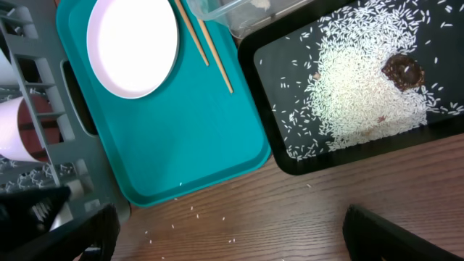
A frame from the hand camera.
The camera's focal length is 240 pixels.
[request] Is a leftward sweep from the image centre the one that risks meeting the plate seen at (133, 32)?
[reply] Yes
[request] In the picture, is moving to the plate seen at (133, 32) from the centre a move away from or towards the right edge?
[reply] Away from
